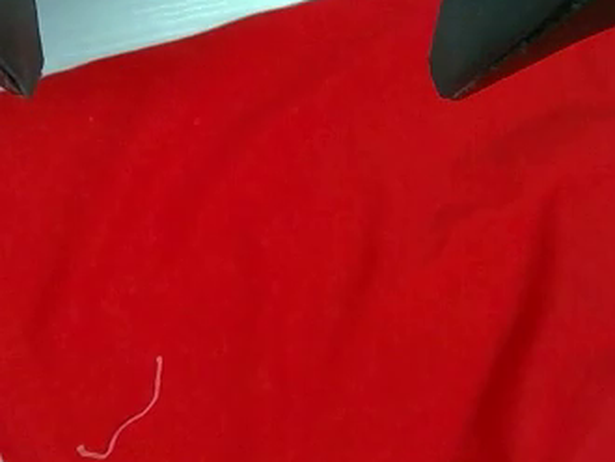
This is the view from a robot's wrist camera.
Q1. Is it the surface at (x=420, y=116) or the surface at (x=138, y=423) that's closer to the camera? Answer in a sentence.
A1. The surface at (x=138, y=423) is closest.

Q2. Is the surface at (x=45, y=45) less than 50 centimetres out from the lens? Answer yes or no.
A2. yes

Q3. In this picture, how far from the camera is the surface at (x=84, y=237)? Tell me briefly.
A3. Looks like 27.1 centimetres.

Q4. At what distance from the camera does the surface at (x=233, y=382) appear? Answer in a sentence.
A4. The surface at (x=233, y=382) sits about 29.4 centimetres away.

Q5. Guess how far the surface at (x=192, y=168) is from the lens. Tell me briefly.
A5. Roughly 28.6 centimetres.

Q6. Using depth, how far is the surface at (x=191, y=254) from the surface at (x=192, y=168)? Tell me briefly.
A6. Approximately 3.4 centimetres.

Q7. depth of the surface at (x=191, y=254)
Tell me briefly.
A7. Estimated at 28.7 centimetres.

